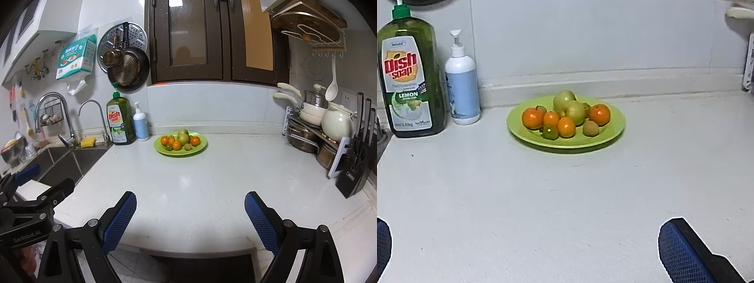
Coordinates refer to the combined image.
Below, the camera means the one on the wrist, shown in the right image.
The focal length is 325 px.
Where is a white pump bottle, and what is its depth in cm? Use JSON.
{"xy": [462, 85], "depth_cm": 60.4}
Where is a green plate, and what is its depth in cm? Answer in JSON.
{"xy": [600, 139], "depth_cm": 53.4}
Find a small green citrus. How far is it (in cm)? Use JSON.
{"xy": [548, 131], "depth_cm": 55.4}
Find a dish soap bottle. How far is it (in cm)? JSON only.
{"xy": [411, 75], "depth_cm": 54.8}
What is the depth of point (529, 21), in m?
0.656
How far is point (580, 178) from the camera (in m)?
0.465
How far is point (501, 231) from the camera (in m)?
0.377
